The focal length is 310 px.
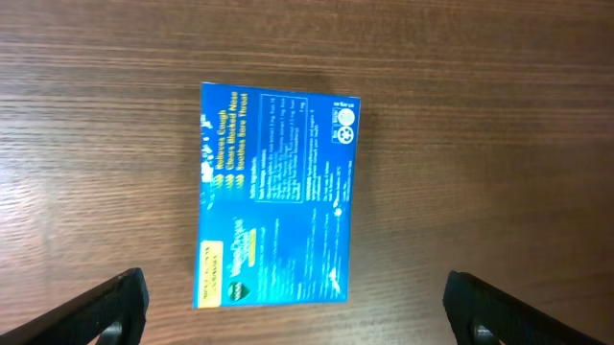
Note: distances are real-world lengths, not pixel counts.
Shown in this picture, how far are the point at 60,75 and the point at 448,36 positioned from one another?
0.774ft

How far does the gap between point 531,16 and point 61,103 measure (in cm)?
30.8

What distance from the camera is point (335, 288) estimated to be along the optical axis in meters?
0.17

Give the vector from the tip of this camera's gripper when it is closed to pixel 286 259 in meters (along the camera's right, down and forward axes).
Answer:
(-0.009, 0.011, 0.066)

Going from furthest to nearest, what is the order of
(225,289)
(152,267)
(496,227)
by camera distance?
(496,227)
(152,267)
(225,289)

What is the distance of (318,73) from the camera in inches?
7.58

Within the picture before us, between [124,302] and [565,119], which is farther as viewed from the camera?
[565,119]

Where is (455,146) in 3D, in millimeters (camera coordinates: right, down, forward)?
(104, -17, 213)

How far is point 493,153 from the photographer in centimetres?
21.9

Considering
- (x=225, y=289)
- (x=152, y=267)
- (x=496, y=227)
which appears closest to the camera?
(x=225, y=289)

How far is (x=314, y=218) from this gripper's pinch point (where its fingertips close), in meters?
0.07

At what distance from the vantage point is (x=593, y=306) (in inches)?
9.45

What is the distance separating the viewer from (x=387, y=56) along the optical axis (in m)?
0.20

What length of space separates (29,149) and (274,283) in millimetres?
148

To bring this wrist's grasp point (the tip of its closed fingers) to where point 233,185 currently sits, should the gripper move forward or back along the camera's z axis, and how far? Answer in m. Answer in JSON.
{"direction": "forward", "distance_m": 0.059}

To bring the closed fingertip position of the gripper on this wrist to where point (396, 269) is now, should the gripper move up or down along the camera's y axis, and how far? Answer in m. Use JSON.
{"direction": "down", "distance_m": 0.031}

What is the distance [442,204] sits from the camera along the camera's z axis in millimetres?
212

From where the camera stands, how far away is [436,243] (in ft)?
0.69

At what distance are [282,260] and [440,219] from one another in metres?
0.12

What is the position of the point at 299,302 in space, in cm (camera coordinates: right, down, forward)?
(-0.2, 6.9, 16.4)

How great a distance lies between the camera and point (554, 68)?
22.7 cm

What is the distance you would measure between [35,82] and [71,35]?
0.03 m

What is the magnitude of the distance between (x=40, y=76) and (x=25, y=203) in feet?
0.22

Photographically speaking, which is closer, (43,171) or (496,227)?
(43,171)

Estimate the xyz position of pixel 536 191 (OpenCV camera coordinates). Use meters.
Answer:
(0.171, 0.015, 0.227)

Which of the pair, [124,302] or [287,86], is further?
[287,86]

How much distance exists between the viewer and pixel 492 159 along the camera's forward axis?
219 mm
